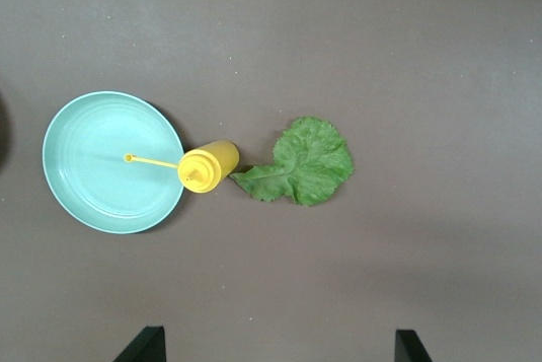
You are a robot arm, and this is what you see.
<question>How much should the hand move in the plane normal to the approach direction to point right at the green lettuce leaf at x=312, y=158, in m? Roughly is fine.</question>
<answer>right by 0.02 m / up by 0.07 m</answer>
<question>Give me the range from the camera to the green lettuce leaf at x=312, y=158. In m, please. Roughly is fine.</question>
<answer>0.55 m</answer>
